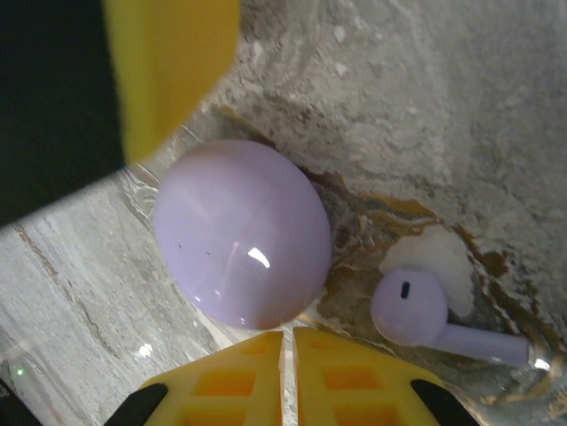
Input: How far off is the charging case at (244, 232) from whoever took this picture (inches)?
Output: 2.9
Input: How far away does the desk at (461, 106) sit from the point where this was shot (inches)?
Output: 2.5
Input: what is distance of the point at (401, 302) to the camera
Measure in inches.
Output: 2.9
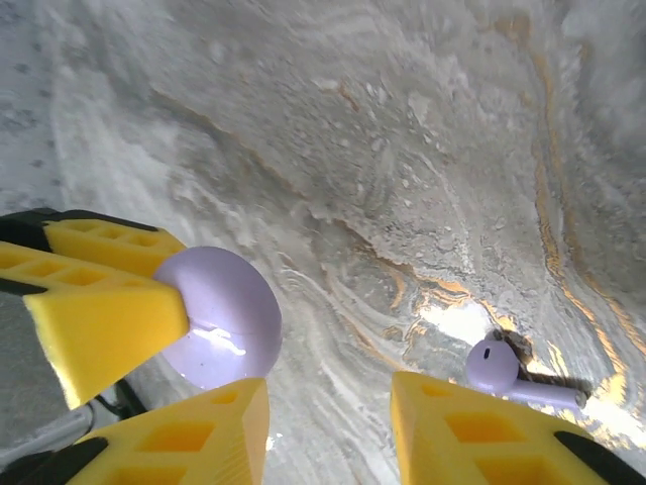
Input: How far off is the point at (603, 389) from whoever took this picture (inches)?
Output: 4.3
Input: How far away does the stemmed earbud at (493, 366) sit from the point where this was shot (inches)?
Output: 4.7
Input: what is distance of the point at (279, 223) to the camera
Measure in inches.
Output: 7.7
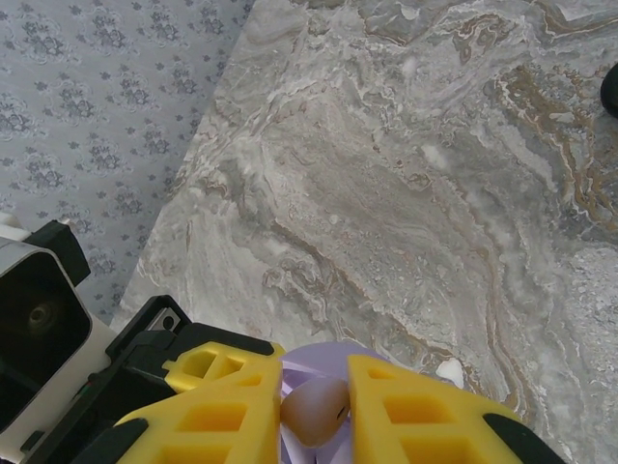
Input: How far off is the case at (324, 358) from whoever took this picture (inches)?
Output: 4.1
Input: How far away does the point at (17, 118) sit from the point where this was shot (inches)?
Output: 20.3
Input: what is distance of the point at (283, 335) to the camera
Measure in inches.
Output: 15.2
